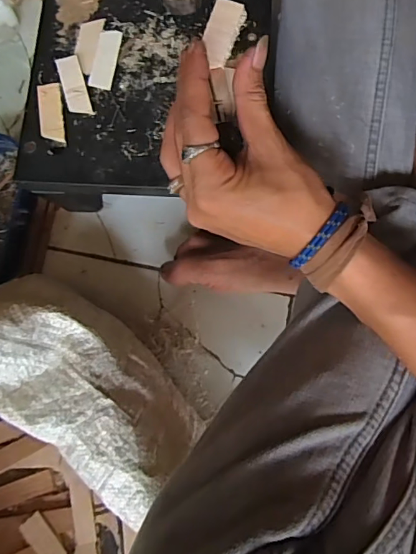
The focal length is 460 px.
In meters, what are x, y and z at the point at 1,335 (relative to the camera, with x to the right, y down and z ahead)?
(-0.146, 0.035, 0.364)

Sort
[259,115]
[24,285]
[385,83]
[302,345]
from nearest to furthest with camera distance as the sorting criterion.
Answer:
[259,115]
[302,345]
[385,83]
[24,285]

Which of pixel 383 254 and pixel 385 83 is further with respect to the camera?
pixel 385 83

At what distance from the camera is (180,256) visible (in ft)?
1.501

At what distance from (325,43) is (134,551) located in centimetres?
37.3

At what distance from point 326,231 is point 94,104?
0.225 m

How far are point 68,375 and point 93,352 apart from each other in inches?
0.91

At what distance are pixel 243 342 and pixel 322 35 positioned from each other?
30.8cm

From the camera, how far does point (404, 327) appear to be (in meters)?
0.264

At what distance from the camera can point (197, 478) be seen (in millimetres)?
273

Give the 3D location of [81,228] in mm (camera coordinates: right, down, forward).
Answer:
(-132, -59, 503)

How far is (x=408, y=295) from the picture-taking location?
26.4cm

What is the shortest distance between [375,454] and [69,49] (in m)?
0.373

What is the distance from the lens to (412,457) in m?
0.273

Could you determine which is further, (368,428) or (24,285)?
(24,285)

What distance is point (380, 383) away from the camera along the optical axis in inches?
11.36

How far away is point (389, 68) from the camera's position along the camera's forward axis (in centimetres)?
34.5

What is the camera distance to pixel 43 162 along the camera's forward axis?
37.1cm

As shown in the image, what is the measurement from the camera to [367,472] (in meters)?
0.267

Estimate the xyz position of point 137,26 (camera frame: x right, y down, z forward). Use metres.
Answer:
(-0.061, -0.220, 0.371)

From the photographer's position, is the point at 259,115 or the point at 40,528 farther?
the point at 40,528

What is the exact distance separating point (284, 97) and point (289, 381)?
0.813 feet

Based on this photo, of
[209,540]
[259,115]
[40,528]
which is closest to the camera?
[209,540]
